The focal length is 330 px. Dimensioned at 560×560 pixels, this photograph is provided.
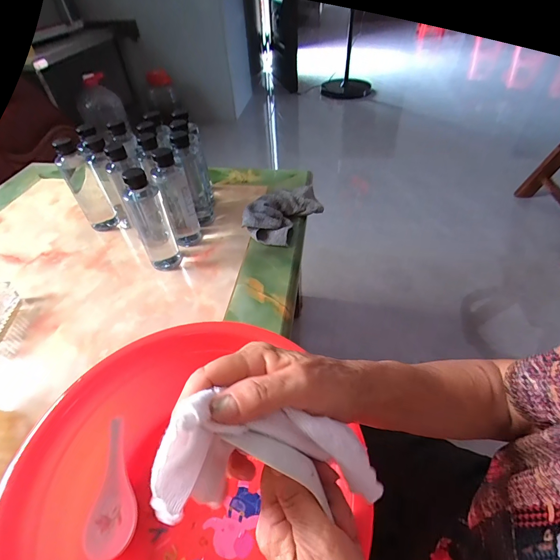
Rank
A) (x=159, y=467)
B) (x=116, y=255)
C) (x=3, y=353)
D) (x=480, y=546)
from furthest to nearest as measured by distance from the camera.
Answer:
(x=116, y=255) > (x=3, y=353) > (x=480, y=546) > (x=159, y=467)

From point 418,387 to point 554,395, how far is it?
0.325ft

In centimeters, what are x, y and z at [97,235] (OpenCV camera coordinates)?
(-37.6, -9.1, 68.1)

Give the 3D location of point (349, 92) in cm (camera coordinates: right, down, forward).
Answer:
(50.5, -135.3, 238.9)

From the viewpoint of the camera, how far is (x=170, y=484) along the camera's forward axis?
159 millimetres

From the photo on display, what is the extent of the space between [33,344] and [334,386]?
0.497 meters

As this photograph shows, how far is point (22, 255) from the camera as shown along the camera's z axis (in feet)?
2.108

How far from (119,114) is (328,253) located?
52.78 inches

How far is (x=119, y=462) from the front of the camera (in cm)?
34.4

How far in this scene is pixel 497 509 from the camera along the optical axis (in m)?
0.258

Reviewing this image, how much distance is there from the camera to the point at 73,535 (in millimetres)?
291

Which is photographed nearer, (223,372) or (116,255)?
(223,372)

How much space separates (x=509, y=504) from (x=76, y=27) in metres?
2.730

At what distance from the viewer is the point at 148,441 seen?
36.6 cm

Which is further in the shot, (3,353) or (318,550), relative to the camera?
(3,353)

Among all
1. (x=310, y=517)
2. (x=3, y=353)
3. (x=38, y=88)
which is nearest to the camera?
(x=310, y=517)

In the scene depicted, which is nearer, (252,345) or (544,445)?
(252,345)

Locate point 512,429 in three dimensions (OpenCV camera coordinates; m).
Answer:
(0.209, 0.135, 0.292)

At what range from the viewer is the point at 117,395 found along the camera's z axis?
1.165 ft

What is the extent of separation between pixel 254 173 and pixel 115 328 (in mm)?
496

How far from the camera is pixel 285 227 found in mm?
627

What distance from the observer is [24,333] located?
50.5 centimetres

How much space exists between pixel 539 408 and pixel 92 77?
2081 mm
